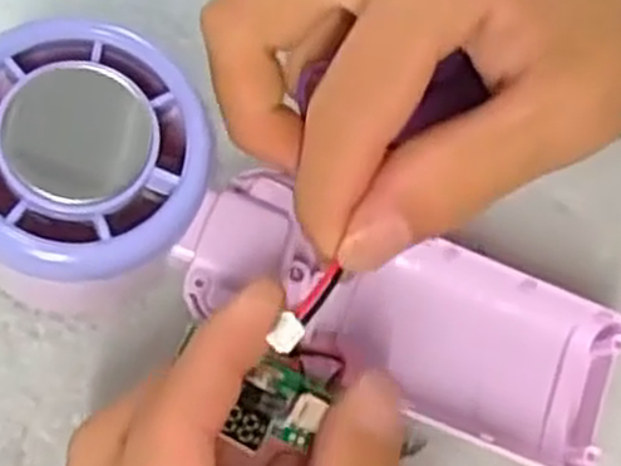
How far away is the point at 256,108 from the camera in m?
0.213

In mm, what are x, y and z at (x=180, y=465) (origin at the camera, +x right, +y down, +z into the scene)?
(-24, 42, 177)

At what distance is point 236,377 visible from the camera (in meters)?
0.190

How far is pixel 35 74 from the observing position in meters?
0.197

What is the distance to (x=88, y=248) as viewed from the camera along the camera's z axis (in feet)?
0.630

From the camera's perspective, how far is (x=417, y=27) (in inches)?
7.54

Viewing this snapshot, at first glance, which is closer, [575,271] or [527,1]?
[527,1]

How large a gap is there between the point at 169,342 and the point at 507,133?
0.333ft

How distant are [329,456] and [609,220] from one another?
0.391ft

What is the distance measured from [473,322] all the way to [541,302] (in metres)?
0.019

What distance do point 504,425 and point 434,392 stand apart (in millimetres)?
19

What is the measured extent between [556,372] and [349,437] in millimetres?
71

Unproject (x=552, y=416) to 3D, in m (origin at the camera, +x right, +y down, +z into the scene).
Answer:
(0.060, 0.045, 0.242)

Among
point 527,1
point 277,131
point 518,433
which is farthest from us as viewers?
point 518,433

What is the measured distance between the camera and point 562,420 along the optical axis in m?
0.242

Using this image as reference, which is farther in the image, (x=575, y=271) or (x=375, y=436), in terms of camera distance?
(x=575, y=271)

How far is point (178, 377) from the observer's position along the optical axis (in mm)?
187

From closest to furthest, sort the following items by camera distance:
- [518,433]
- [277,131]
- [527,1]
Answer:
[527,1] → [277,131] → [518,433]

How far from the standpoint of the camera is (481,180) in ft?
0.652

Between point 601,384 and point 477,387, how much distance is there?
0.033 meters

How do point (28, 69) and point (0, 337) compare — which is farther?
point (0, 337)

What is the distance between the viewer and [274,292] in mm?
200

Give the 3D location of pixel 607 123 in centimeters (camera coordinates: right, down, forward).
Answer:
(6.2, -2.3, 20.2)
